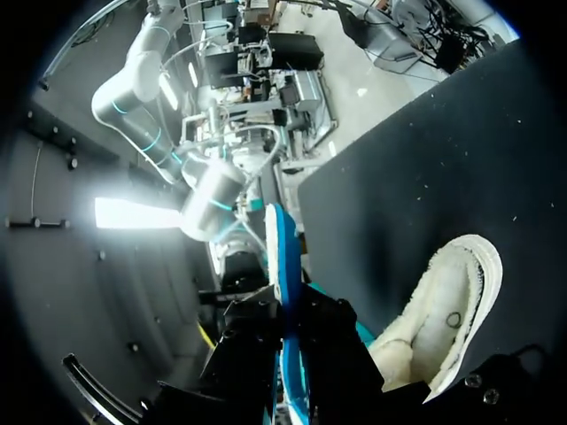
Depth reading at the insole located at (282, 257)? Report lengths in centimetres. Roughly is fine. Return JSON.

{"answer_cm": 10}

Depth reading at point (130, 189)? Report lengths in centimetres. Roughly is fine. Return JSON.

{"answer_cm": 233}

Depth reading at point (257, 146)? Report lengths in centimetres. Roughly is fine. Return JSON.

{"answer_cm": 376}

